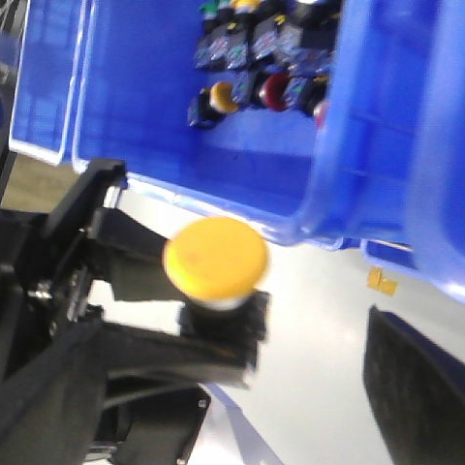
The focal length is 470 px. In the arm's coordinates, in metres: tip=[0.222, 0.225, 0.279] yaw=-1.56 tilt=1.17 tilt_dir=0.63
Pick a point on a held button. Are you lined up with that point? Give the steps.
Held button: pixel (215, 256)
Spot straight below the gripper: (432, 379)
Offset right in the picture ≈ -0.036 m
Offset up in the picture ≈ 0.043 m
Picture right, in the arm's axes = (cos(yaw), sin(yaw)) = (cos(-1.56), sin(-1.56)) = (0.011, -1.000)
Picture up, in the arm's axes = (-sin(yaw), cos(yaw)) = (1.000, 0.011)
Move = offset right × picture right + offset up × picture up = -0.036 × (0.011, -1.000) + 0.043 × (1.000, 0.011) = (0.043, 0.036) m
New position = tip + move = (0.222, 0.225) + (0.043, 0.036) = (0.265, 0.261) m
Distance to move = √(0.043² + 0.036²) = 0.056 m
Lined up (within 0.02 m)? 0.056 ≥ 0.02, so no
